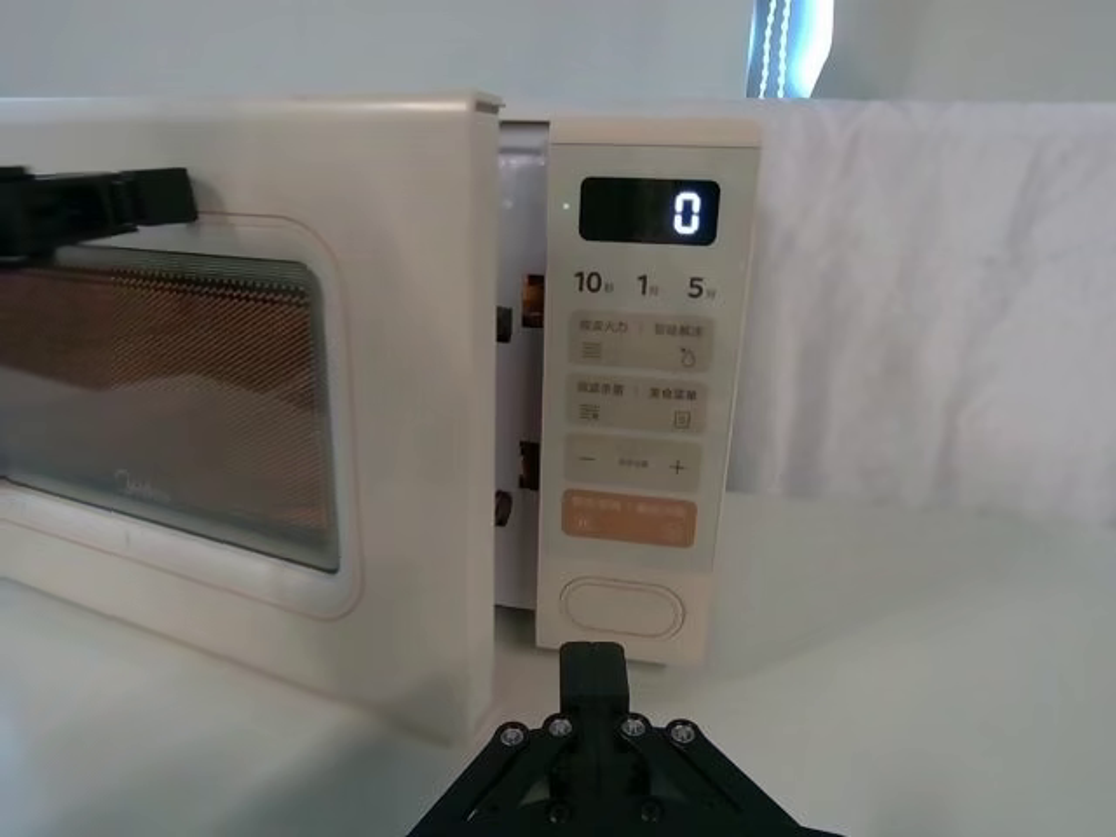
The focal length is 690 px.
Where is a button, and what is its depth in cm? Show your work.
Position in the image: (605, 605)
Edge pixels: (563, 600), (684, 615)
Size in pixels = sqrt((684 - 563)**2 + (615 - 600)**2) = 122 px
Real size ~ 5.6 cm
Distance from the camera = focal length * real size / size in pixels = 690 * 5.6 / 122 = 31.7 cm
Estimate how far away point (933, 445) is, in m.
0.595
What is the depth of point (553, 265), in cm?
27.5
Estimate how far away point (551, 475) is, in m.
0.303
